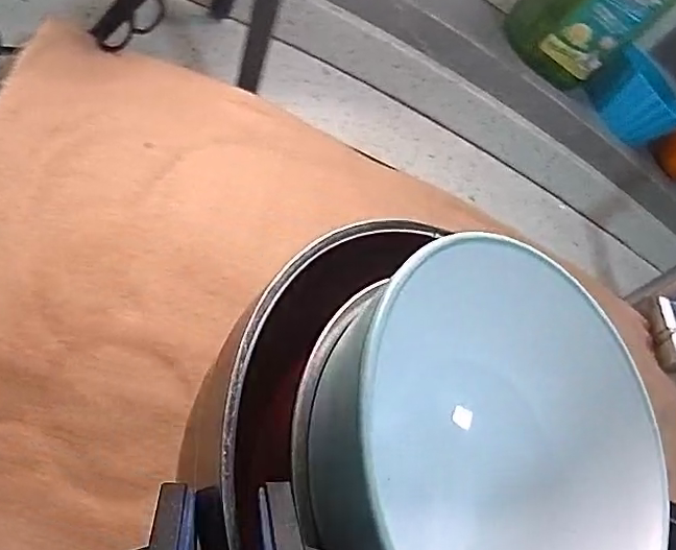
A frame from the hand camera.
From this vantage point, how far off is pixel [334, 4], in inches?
About 19.3 in.
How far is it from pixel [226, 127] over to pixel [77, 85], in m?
About 0.089 m.
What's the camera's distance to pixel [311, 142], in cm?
About 39.8 cm.
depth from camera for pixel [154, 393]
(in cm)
About 25.6 cm.
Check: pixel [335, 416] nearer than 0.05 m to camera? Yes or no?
No.
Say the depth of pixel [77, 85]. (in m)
About 0.314 m.
